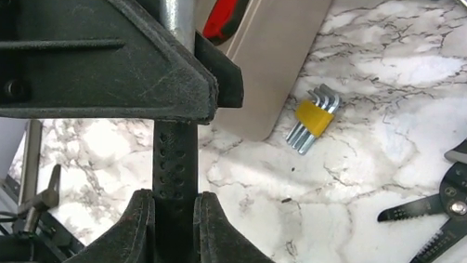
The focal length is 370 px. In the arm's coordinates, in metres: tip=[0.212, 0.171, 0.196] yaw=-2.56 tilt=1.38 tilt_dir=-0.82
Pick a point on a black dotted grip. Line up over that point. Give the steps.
Black dotted grip: at (175, 168)
Spot straight below the gripper: (342, 256)
Gap right in the picture ≈ 0.014 m (measured parallel to the ground, though from here the point appears left of the landing spot)
Gap up in the picture ≈ 0.004 m
Picture right, in the arm's axes = (cos(yaw), sin(yaw)) = (cos(-2.56), sin(-2.56)) = (-0.836, -0.549)
Picture up, in the arm's axes = (-sin(yaw), cos(yaw)) = (0.549, -0.836)
Move = gap right × picture right + gap up × picture up = 0.014 × (-0.836, -0.549) + 0.004 × (0.549, -0.836) = (-0.010, -0.011) m
Target = tip + move = (0.212, 0.171) + (-0.010, -0.011) = (0.202, 0.160) m
Distance to move = √((-0.010)² + (-0.011)²) = 0.015 m
Lined up already (within 0.02 m)? 0.015 < 0.02, so yes
